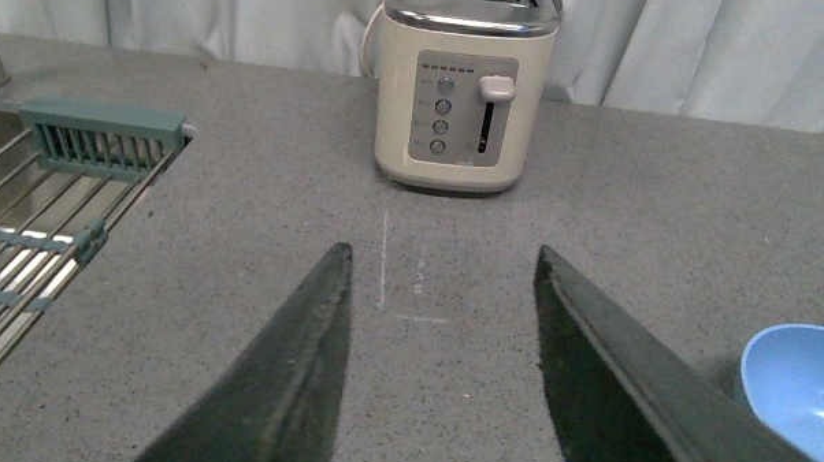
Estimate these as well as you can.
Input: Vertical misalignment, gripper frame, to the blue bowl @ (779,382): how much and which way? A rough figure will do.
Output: down by 24 centimetres
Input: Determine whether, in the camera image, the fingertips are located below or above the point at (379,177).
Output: below
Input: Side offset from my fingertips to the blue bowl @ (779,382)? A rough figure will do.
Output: right by 25 centimetres
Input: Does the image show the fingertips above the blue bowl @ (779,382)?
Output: yes
